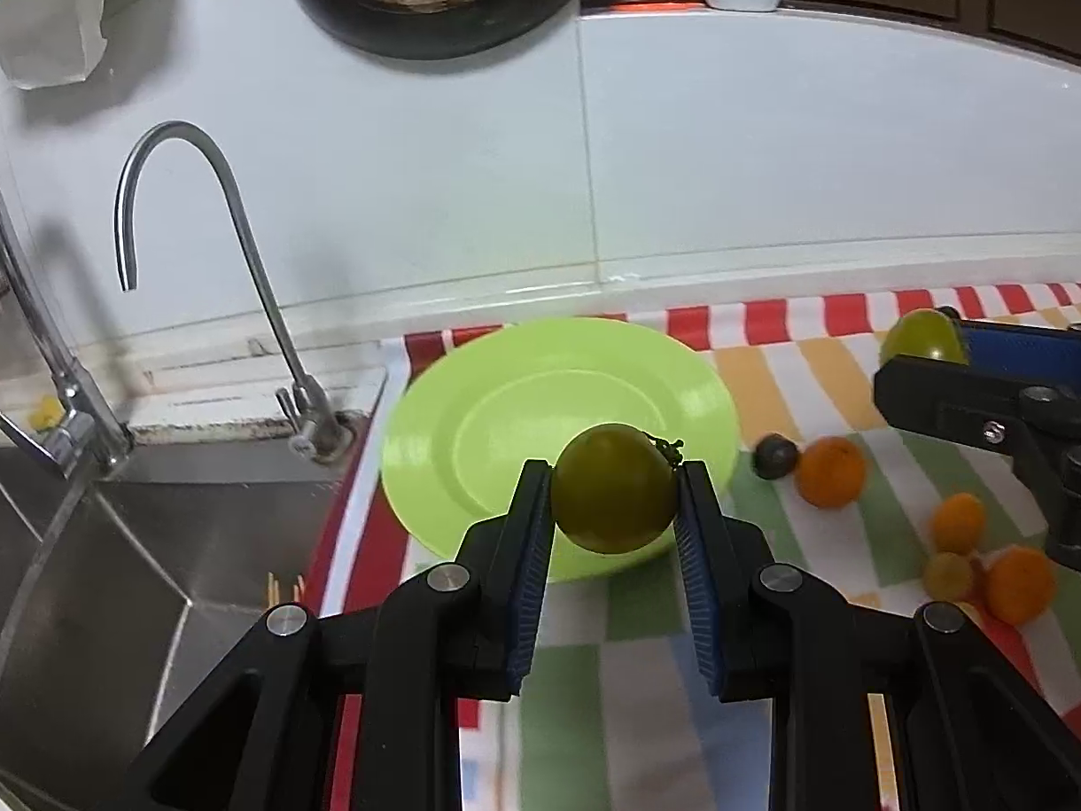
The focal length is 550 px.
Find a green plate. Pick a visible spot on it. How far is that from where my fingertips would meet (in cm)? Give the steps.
Where the fingertips would meet: pixel (612, 480), depth ~ 13.1 cm
Green plate: pixel (487, 428), depth ~ 34.4 cm
Forward = object depth - fingertip depth = 34.4 - 13.1 = 21.3 cm
Right of the fingertips ~ -8.2 cm
Down from the fingertips ~ 2.4 cm
Straight-line distance = sqrt(forward**2 + right**2 + down**2) = sqrt(21.3**2 + (-8.2)**2 + 2.4**2) = 22.9 cm
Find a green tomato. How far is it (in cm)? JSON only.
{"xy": [613, 490], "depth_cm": 10.7}
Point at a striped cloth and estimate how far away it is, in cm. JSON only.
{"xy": [797, 375], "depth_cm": 38.3}
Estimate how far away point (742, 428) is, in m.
0.341
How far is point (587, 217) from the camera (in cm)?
39.7
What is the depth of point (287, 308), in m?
0.402
